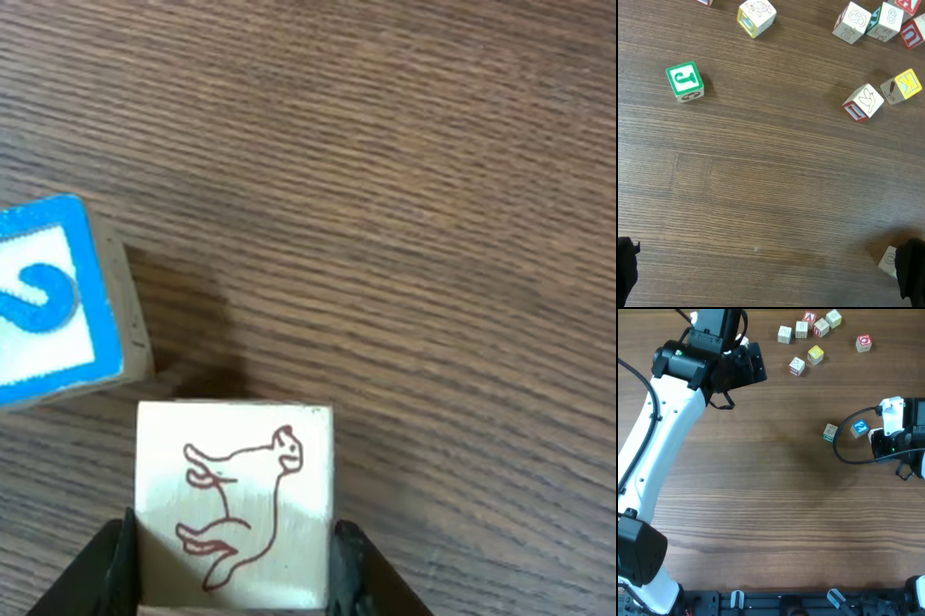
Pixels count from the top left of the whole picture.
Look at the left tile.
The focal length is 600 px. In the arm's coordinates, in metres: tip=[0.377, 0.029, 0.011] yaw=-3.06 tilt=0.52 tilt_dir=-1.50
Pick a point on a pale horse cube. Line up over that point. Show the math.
Pale horse cube: pixel (233, 505)
Where the gripper would land: (233, 552)
Error right in the image ≈ 0.000 m
Error up in the image ≈ 0.009 m
Image right, in the arm's axes = (cos(yaw), sin(yaw)) = (cos(-3.06), sin(-3.06)) = (-0.997, -0.082)
Image up, in the arm's axes = (-sin(yaw), cos(yaw)) = (0.082, -0.997)
Move = error right × image right + error up × image up = 0.000 × (-0.997, -0.082) + 0.009 × (0.082, -0.997) = (0.001, -0.009) m
New position = tip + move = (0.377, 0.029) + (0.001, -0.009) = (0.378, 0.020) m
Length of the move = √(0.001² + (-0.009)²) = 0.009 m
Already lined up (within 0.02 m)? 0.009 < 0.02, so yes
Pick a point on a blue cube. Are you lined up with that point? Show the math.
Blue cube: pixel (13, 305)
Where the gripper would land: (233, 552)
Error right in the image ≈ -0.034 m
Error up in the image ≈ 0.039 m
Image right, in the arm's axes = (cos(yaw), sin(yaw)) = (cos(-3.06), sin(-3.06)) = (-0.997, -0.082)
Image up, in the arm's axes = (-sin(yaw), cos(yaw)) = (0.082, -0.997)
Move = error right × image right + error up × image up = -0.034 × (-0.997, -0.082) + 0.039 × (0.082, -0.997) = (0.037, -0.036) m
New position = tip + move = (0.377, 0.029) + (0.037, -0.036) = (0.414, -0.007) m
Length of the move = √(0.037² + (-0.036)²) = 0.052 m
Lined up (within 0.02 m)? 0.052 ≥ 0.02, so no
